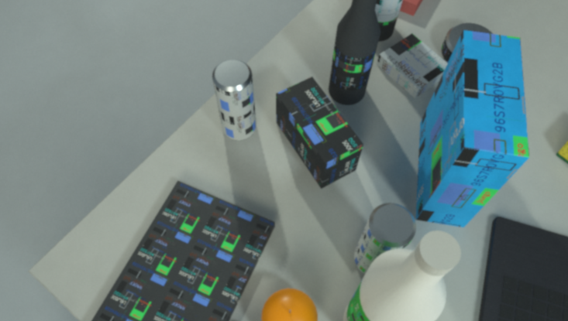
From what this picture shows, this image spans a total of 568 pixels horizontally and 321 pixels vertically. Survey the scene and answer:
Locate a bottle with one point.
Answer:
(356,42)

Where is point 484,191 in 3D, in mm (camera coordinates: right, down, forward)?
(238, 37, 587)

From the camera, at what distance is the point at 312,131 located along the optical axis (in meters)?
0.670

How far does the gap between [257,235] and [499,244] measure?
326 mm

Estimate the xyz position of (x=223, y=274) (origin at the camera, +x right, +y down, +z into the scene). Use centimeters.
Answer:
(-7.8, 14.8, 64.1)

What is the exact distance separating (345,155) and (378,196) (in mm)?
95

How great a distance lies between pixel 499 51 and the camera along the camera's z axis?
572 millimetres

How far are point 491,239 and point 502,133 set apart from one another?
8.29 inches

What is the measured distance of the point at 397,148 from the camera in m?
0.749

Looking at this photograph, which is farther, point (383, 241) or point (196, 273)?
point (196, 273)

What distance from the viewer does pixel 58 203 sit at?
140.1 centimetres

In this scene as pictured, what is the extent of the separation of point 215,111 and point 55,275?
0.326 metres

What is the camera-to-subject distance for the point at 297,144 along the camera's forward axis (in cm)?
72.1

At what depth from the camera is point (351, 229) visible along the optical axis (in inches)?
27.09

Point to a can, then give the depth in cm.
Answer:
[235, 98], 65.3 cm

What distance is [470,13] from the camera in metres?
0.880

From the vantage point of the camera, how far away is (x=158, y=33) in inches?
66.90

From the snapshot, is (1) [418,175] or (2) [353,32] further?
(1) [418,175]
